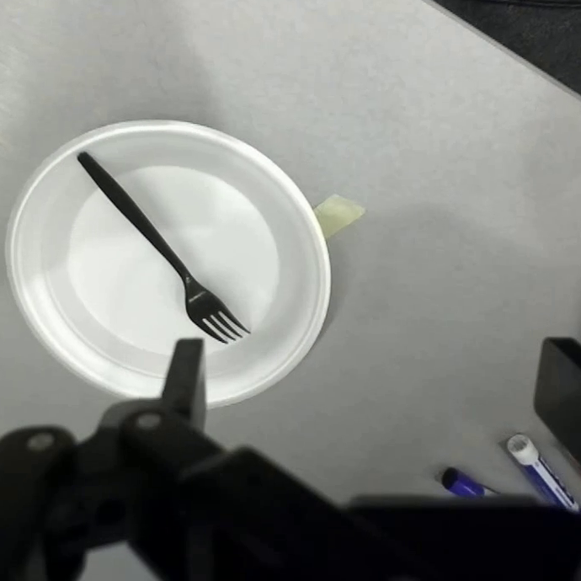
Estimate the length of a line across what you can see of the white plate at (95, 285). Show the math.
Real span ≈ 22.2 cm
Opposite edges: (6, 243), (330, 278)
Span in the image = sqrt((330 - 6)^2 + (278 - 243)^2) = 326 px
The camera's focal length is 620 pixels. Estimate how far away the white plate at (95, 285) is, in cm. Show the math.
Distance = focal length * real span / span in the image = 620 * 22.2 / 326 = 42.2 cm
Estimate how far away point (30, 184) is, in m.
0.401
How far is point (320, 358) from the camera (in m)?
0.478
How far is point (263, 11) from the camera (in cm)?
36.9
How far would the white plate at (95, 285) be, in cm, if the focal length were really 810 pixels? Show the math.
Distance = focal length * real span / span in the image = 810 * 22.2 / 326 = 55.2 cm
